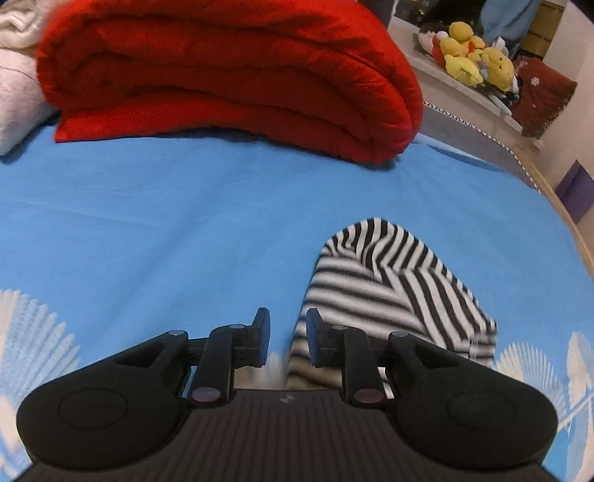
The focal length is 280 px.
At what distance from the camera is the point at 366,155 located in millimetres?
386

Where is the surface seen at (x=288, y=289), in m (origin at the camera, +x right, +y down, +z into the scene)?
(-0.003, 0.038, 0.247)

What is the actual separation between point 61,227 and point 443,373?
12.95 inches

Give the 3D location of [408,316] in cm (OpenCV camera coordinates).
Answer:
(9.8, 5.8, 21.1)

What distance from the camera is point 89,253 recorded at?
21.3 cm

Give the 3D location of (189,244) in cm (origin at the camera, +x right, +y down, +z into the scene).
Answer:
(-9.5, -0.2, 24.7)

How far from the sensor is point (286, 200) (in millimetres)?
310

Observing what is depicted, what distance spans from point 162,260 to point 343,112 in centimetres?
27.4

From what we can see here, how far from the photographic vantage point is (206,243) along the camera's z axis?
253 millimetres

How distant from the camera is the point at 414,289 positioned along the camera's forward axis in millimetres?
226

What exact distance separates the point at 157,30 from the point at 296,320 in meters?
0.327

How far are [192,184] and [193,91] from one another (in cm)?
12.6

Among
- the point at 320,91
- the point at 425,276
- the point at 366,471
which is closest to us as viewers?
the point at 366,471

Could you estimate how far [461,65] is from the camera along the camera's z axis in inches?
25.78

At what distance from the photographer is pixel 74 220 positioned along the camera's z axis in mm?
227

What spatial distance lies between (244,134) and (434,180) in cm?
32.6

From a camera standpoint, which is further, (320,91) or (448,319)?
(320,91)

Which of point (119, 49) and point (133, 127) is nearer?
point (119, 49)

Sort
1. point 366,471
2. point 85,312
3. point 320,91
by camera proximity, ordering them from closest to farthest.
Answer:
point 366,471, point 85,312, point 320,91

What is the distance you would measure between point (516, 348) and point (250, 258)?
36.6 cm

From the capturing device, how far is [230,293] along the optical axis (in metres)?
0.231

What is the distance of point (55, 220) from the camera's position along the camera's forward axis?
0.220 meters

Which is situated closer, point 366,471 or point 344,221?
point 366,471
